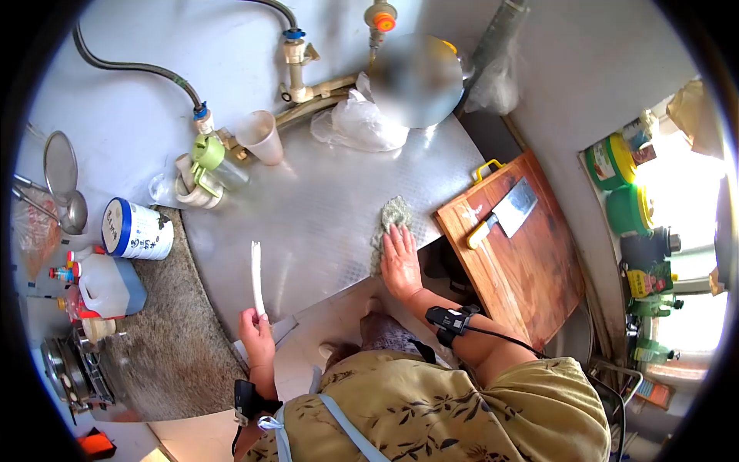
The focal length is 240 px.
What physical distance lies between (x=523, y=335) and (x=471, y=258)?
310mm

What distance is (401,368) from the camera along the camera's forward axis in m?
0.259

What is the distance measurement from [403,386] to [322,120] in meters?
0.559

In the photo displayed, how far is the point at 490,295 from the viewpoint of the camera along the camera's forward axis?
518mm

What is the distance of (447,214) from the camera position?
0.512 metres

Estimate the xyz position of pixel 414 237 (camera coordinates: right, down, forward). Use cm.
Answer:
(9.0, 1.7, 52.0)

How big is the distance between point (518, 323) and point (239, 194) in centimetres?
82.2

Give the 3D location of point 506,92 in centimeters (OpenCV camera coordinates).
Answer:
(33.8, -35.0, 45.9)

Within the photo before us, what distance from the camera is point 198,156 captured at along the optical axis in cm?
34.1

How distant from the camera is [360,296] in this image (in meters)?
1.233

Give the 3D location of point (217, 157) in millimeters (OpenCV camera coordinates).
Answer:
(-301, -140, 367)

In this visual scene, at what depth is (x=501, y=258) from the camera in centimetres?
52.7

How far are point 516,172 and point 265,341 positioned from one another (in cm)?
72.2

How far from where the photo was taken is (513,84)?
438mm

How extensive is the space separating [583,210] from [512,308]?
382 millimetres

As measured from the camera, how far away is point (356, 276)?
505 millimetres

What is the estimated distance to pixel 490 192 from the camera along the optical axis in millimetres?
533

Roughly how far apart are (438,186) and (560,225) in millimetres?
442
